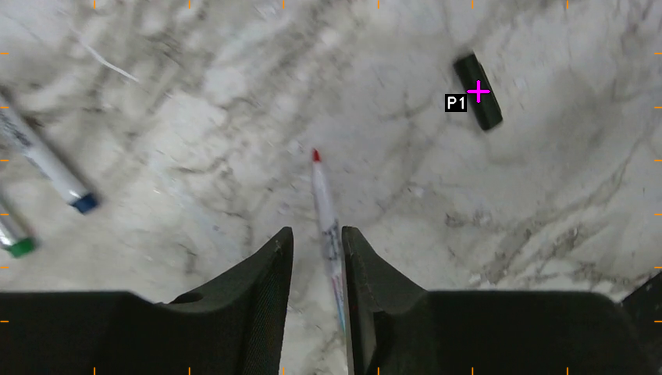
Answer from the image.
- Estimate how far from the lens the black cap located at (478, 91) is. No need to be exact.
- 18 cm
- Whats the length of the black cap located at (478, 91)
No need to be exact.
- 4 cm
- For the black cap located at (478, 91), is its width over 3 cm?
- no
